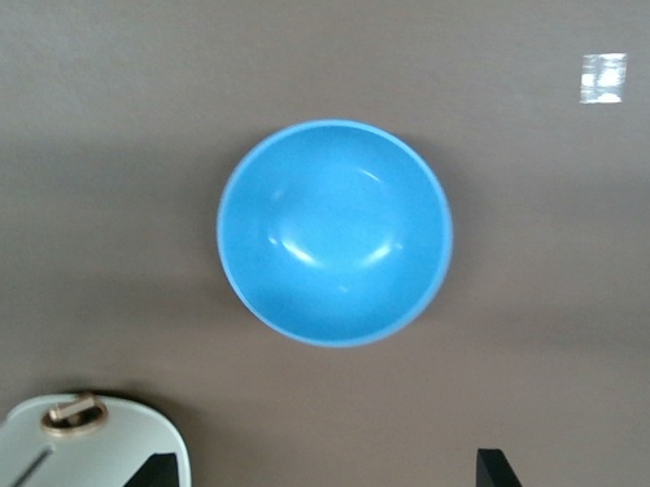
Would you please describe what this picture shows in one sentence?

The picture looks down on a round blue bowl on a plain surface, with a pale, rounded object with a copper-coloured fitting partly visible in the lower left corner, a small shiny patch at the upper right and dark gripper tips at the bottom edge.

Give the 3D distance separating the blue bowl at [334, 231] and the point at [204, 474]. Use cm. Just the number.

22.9

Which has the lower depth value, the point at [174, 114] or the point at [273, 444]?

point at [174, 114]

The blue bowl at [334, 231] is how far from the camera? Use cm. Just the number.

33.4

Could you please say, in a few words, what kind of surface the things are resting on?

A plain, greyish-brown flat surface.

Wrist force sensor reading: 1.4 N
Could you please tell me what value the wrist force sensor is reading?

The wrist force sensor is reading 1.4 N.

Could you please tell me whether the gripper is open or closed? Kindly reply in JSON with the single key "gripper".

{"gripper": "open"}

